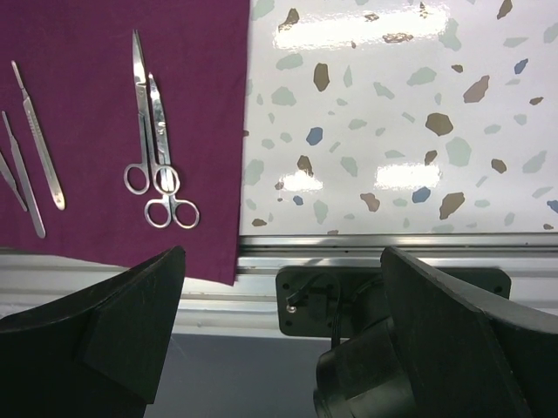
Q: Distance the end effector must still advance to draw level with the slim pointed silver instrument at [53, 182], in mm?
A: I'd say 150 mm.
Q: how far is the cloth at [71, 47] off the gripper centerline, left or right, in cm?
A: Best guess: 18.0 cm to the left.
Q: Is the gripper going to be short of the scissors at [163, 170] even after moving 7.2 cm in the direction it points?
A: Yes
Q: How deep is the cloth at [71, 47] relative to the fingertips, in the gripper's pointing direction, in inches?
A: Something like 8.2 in.
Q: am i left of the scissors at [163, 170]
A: No
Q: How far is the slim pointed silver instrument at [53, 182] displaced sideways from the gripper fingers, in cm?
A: From here, 22.2 cm to the left.
